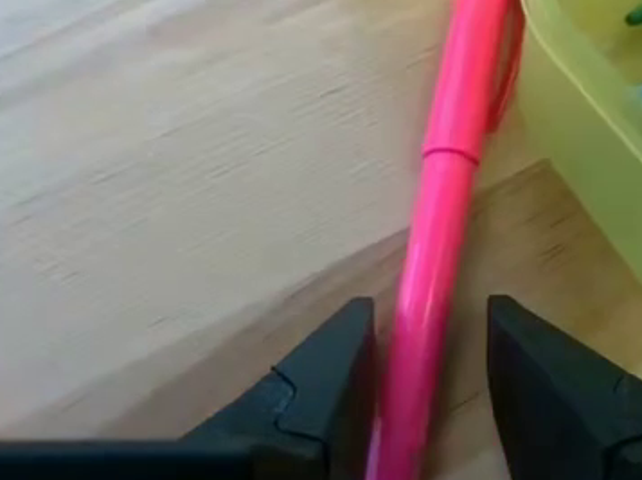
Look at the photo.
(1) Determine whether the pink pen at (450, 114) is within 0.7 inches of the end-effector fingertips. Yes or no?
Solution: no
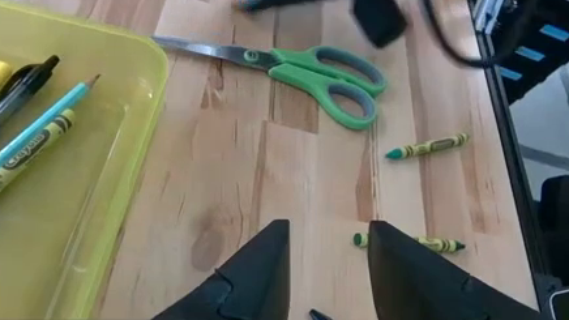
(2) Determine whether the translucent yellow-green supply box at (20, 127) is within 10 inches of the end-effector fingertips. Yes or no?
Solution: yes
